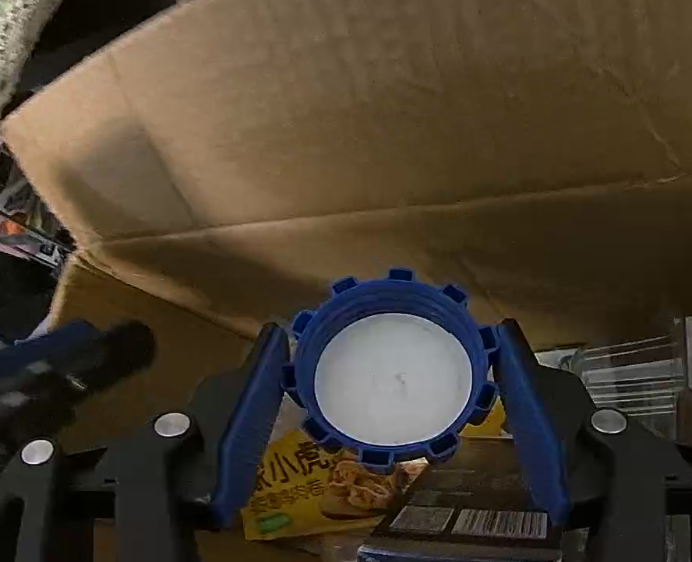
<question>which of the blue bottle cap at (389,374) and point (422,529) does the camera see from farther away
Answer in JSON.</question>
<answer>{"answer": "point (422,529)"}</answer>
<question>please estimate depth for point (344,328)
Measure in cm. Roughly is fine. Answer in JSON.</question>
<answer>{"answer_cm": 13}</answer>
